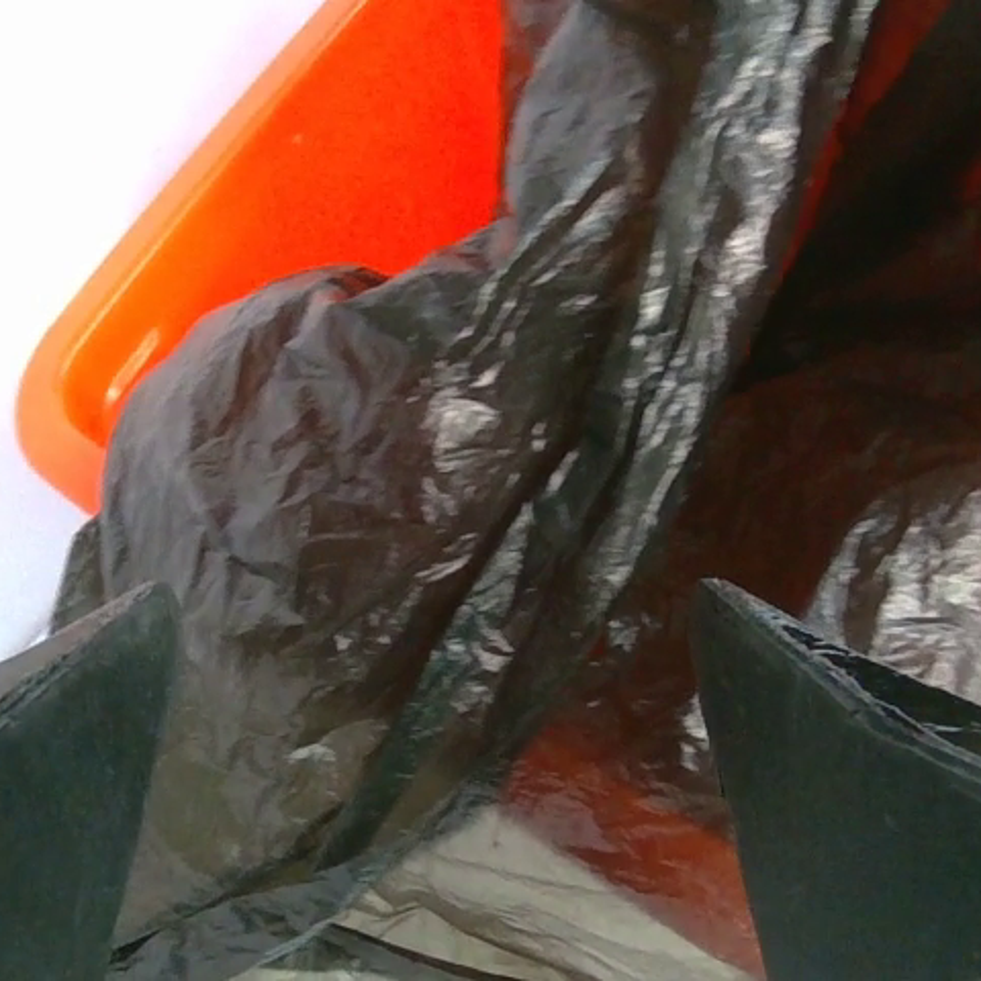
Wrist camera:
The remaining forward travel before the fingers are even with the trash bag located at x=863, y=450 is 47 mm.
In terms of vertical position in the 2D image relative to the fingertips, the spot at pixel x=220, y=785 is further down.
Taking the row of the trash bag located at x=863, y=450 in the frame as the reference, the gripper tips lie below it.
